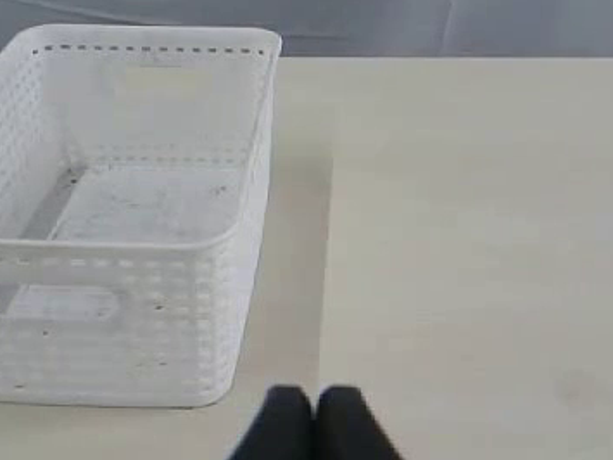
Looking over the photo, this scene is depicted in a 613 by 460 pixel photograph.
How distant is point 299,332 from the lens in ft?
1.326

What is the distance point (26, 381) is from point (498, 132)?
0.349m

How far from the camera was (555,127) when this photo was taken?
57.4 cm

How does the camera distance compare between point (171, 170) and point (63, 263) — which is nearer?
point (63, 263)

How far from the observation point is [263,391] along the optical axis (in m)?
0.372

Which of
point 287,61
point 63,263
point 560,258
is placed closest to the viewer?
point 63,263

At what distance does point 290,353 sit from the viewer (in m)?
0.392

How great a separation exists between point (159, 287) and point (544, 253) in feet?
0.757

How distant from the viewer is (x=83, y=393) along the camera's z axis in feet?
1.175

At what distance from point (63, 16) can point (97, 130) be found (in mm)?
542

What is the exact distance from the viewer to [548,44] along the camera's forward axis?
39.38 inches

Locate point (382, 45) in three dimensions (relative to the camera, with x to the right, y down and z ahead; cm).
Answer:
(9.2, -22.4, 104.0)

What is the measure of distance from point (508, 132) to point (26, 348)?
354 millimetres

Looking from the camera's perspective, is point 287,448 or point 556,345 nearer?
point 287,448

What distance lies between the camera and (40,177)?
484mm

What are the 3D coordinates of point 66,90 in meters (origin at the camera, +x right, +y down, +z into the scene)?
(-0.140, -0.081, 0.495)

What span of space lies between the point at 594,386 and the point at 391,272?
11.6 cm

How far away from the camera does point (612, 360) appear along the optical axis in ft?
1.275

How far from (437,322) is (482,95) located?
254 millimetres

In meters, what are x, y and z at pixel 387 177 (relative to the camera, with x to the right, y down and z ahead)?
(0.050, -0.032, 0.521)

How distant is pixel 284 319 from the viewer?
41.2 centimetres

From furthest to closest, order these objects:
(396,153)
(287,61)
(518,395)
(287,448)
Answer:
(287,61), (396,153), (518,395), (287,448)
